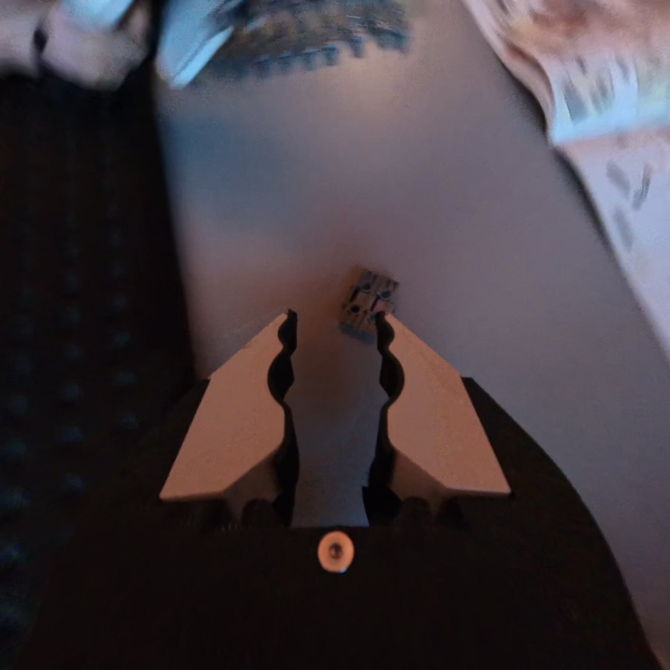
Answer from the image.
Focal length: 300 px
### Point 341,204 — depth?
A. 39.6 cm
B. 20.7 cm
B.

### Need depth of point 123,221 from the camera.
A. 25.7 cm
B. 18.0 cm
B.

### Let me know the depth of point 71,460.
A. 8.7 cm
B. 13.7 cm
B.

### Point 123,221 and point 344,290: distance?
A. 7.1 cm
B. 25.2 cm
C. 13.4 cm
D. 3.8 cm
C.

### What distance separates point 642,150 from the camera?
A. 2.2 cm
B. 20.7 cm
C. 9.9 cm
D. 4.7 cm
B.

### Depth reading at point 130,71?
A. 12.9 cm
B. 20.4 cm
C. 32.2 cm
B.

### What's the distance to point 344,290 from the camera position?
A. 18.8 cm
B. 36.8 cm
A.

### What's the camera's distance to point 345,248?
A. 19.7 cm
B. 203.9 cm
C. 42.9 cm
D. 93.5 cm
A.

